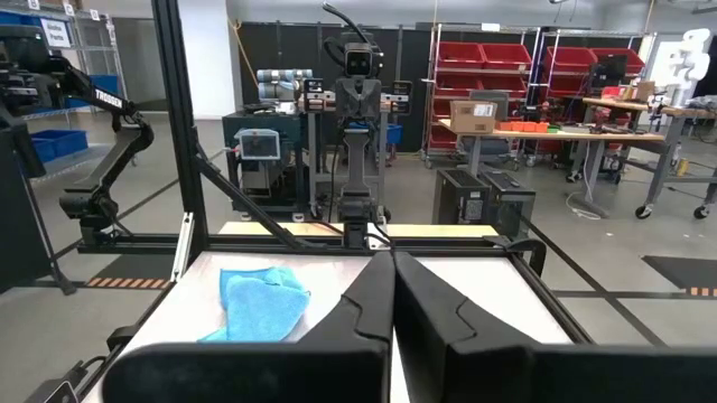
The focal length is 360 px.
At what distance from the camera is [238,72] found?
15.012 ft

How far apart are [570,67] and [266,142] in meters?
3.544

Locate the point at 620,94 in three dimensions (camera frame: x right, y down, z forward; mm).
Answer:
(2608, -1094, 3599)

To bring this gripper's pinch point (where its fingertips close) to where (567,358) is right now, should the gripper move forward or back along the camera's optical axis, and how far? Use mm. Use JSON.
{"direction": "back", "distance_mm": 75}

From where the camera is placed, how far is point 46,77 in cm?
63.7

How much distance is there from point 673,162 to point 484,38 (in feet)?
8.023

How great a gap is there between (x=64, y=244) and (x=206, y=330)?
8.440ft

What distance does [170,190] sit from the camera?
11.344ft

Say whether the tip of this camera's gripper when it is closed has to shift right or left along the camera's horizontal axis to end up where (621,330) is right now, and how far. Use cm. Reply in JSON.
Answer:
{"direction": "right", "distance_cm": 135.9}

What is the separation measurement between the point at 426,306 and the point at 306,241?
0.809m

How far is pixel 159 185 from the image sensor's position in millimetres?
3601

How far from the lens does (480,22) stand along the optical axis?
446.8cm

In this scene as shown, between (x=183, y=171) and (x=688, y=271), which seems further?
(x=688, y=271)

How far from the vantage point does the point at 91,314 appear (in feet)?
6.102

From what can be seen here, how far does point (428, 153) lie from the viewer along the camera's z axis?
176.51 inches

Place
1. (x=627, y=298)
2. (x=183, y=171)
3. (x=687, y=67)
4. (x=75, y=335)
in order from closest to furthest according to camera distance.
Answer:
(x=183, y=171) → (x=75, y=335) → (x=627, y=298) → (x=687, y=67)

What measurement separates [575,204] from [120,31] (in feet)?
17.705

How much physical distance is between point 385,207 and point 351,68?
105.01 inches

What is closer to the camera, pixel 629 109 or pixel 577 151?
pixel 629 109

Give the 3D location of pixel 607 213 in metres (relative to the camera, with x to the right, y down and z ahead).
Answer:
(2.352, 0.096, 3.414)

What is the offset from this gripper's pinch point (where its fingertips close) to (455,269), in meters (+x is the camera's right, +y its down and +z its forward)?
(0.197, 0.127, 0.683)

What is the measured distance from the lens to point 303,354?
3.4 cm

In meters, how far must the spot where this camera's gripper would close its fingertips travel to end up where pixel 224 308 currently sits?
0.608

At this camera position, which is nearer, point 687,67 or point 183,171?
point 183,171

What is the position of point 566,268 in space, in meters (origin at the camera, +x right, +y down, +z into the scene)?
(1.410, 0.446, 2.465)

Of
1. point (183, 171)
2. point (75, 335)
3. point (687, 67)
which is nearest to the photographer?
point (183, 171)

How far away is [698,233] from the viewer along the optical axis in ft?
10.066
